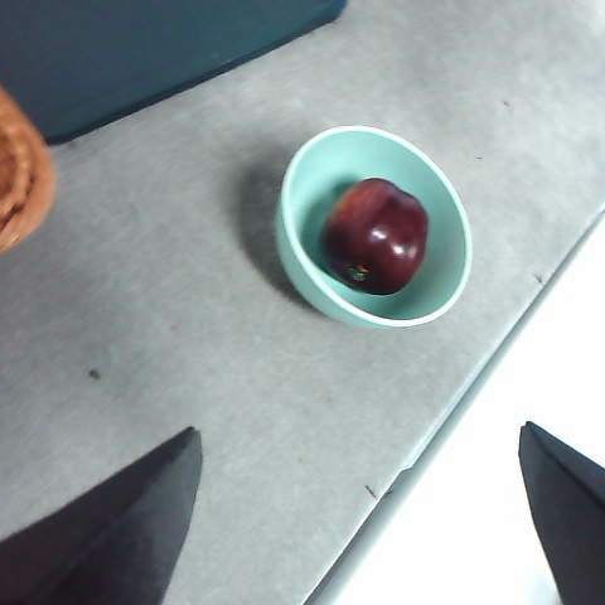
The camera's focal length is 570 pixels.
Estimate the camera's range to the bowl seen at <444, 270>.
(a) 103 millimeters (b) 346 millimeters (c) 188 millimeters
b
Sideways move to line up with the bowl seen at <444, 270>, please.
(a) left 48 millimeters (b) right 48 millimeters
b
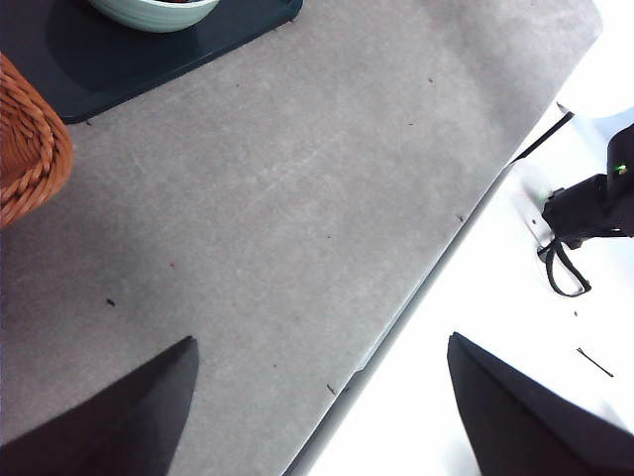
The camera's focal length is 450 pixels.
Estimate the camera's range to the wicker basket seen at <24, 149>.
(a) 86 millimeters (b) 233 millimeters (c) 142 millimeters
b
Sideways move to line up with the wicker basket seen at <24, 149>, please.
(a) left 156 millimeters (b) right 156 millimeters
a
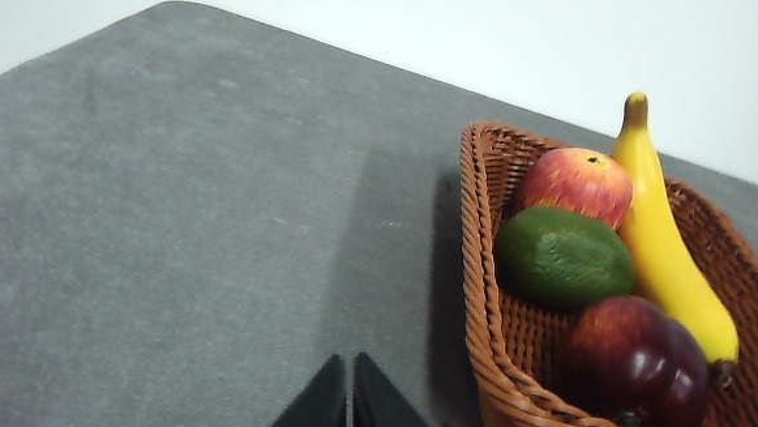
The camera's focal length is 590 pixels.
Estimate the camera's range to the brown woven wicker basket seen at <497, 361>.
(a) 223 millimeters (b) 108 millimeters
a
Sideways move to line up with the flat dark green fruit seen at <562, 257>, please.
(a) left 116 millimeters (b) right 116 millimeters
b
